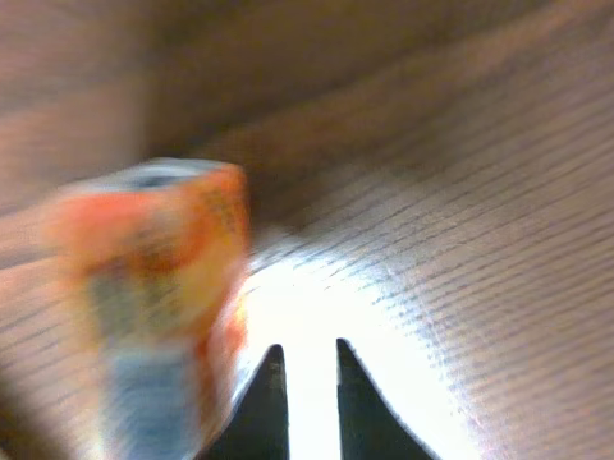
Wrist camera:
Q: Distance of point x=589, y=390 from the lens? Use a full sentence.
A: Looking through the camera, point x=589, y=390 is about 143 mm away.
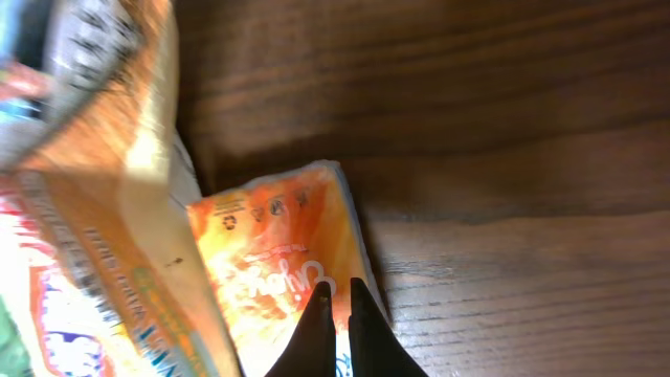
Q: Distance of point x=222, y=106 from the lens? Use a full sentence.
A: Looking through the camera, point x=222, y=106 is about 134 mm away.
